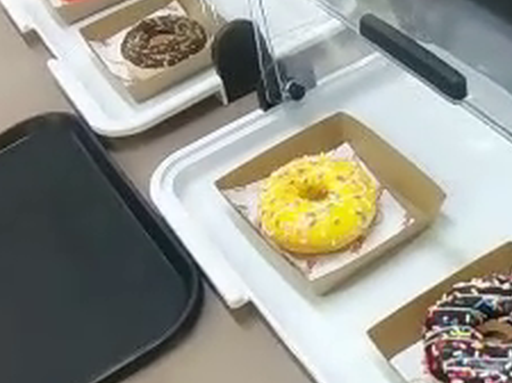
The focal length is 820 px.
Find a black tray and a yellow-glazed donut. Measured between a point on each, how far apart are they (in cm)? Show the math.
Black tray: at (17, 281), depth ≈ 63.6 cm
Yellow-glazed donut: at (317, 204), depth ≈ 60.5 cm
Difference in the image plane ≈ 26.5 cm
Depth difference = 63.6 − 60.5 = 3.1 cm
Total distance = √(difference in the image plane² + depth difference²) = √(26.5² + 3.1²) = 26.7 cm
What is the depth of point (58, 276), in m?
0.636
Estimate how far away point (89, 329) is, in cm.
59.4
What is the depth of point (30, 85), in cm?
83.7
